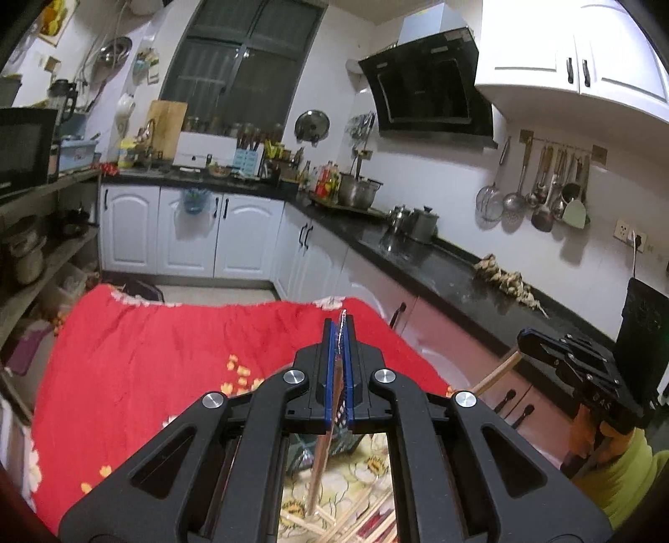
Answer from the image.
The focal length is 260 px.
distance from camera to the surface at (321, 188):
1.843 meters
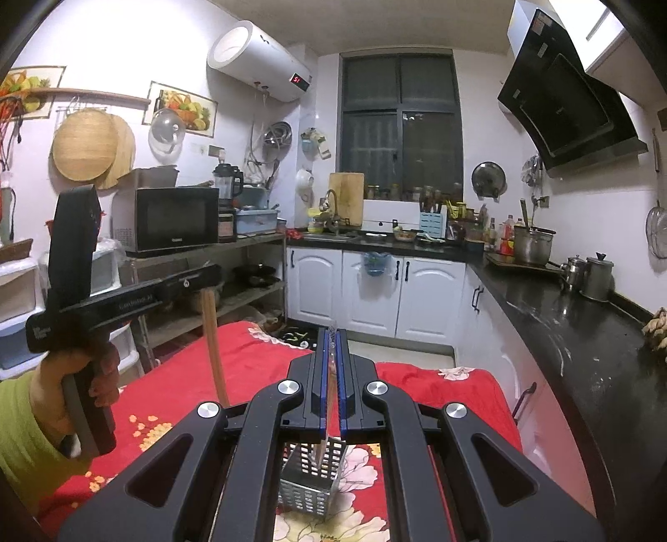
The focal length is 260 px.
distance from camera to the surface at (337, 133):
2.129 meters
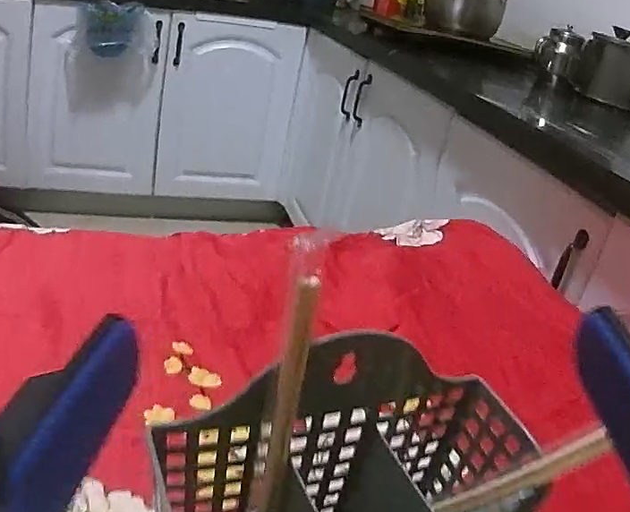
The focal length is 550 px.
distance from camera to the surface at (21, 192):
1.567 meters
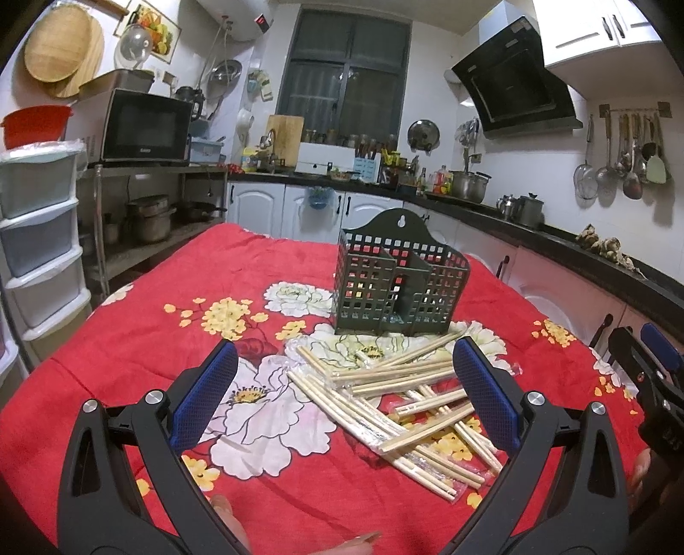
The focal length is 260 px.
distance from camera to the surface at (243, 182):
1.671 meters
